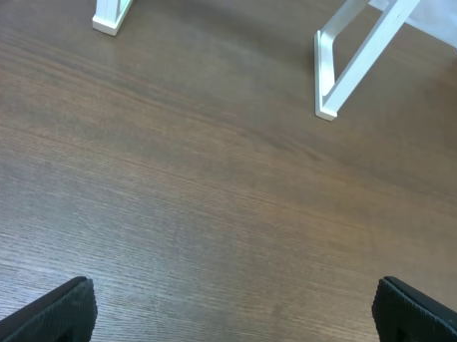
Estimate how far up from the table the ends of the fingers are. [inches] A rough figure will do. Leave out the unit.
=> 7
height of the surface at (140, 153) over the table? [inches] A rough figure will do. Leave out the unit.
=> 0
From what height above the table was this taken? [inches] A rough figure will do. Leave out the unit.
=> 11
